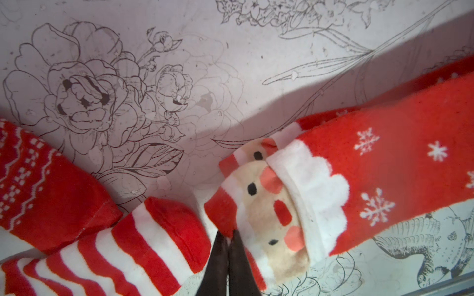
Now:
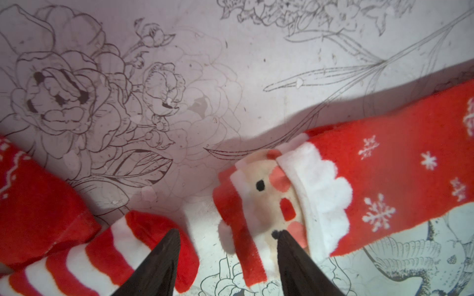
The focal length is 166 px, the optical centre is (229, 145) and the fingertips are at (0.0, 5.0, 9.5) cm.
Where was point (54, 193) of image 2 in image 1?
[82, 185]
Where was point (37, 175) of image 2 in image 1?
[67, 169]
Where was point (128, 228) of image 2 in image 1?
[147, 212]
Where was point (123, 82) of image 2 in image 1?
[138, 83]
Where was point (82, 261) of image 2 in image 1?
[108, 242]
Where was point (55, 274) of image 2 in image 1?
[86, 255]
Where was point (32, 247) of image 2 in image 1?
[65, 233]
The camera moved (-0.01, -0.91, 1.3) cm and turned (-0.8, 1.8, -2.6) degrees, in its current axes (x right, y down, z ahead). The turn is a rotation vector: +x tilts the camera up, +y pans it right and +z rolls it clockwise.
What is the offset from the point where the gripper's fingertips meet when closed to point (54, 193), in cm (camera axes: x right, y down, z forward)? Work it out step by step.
Match in image 1: (82, 185)
Lens distortion: small
Without the rotation = (82, 185) rotated by (0.8, -1.8, 2.6) degrees = (71, 177)
Shift in x = 71 - 54 = 17 px
Pixels from centre = 71 - 229 = -158 px
Depth = (focal length × move right - pixels from centre × move ahead) / shift = (166 × (-0.01) - (-158) × 1.3) / 17 = (-1.66 - (-205.4)) / 17 = 203.74 / 17 = 12.0 cm
Right of the camera = (x - centre x) × depth / focal length = (54 - 229) × 12.0 / 166 = -12.7 cm
Down from the camera = (y - centre y) × depth / focal length = (193 - 145) × 12.0 / 166 = 3.5 cm
Offset = (right, down, depth) - fingertips = (-12.7, 3.5, 12.0) - (0.0, 5.0, 9.5) = (-12.7, -1.5, 2.5) cm
Between the fingers? no
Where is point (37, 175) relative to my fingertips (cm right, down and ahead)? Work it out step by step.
Match in image 1: (67, 169)
Lens distortion: small
Without the rotation = (67, 169) rotated by (0.8, -1.8, 2.6) degrees = (56, 160)
Shift in x = 56 - 37 = 19 px
Pixels from centre = 56 - 229 = -173 px
Depth = (focal length × move right - pixels from centre × move ahead) / shift = (166 × (-0.01) - (-173) × 1.3) / 19 = (-1.66 - (-224.9)) / 19 = 223.24 / 19 = 11.7 cm
Right of the camera = (x - centre x) × depth / focal length = (37 - 229) × 11.7 / 166 = -13.5 cm
Down from the camera = (y - centre y) × depth / focal length = (175 - 145) × 11.7 / 166 = 2.1 cm
Offset = (right, down, depth) - fingertips = (-13.5, 2.1, 11.7) - (0.0, 5.0, 9.5) = (-13.5, -2.9, 2.2) cm
Between the fingers? no
